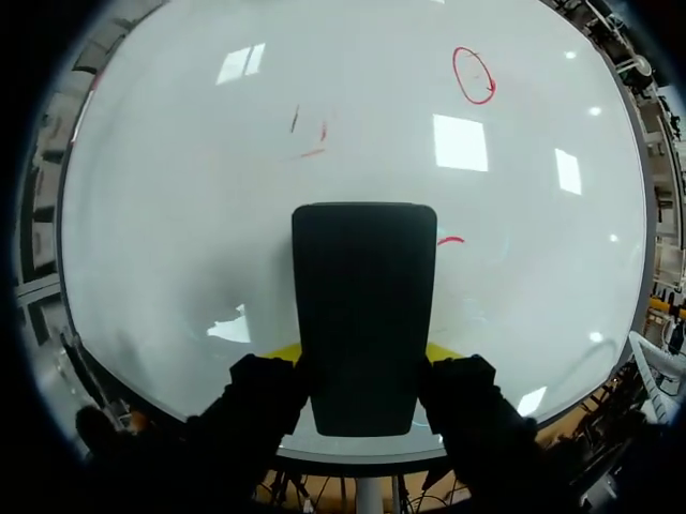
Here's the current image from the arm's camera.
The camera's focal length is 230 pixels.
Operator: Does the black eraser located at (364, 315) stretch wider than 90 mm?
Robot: No.
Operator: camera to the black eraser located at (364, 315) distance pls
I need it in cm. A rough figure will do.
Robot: 8
